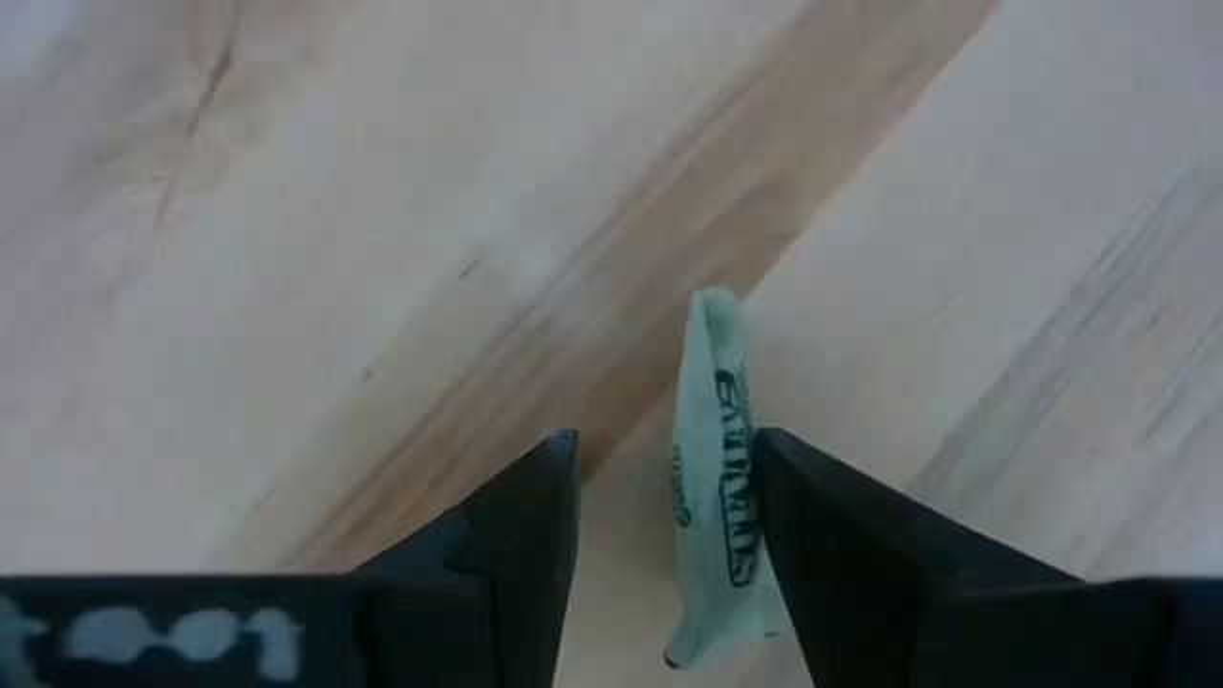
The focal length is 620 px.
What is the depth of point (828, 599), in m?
0.08
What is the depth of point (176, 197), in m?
0.11
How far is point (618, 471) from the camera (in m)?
0.11
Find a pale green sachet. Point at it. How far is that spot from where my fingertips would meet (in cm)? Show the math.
Where the fingertips would meet: at (673, 458), depth ≈ 11.0 cm
Pale green sachet: at (723, 570), depth ≈ 9.9 cm
Ahead = object depth - fingertip depth = 9.9 - 11.0 = -1.1 cm
Right of the fingertips ≈ 0.7 cm
Down from the fingertips ≈ 1.6 cm
Distance = √(ahead² + right² + down²) = √((-1.1)² + 0.7² + 1.6²) = 2.1 cm
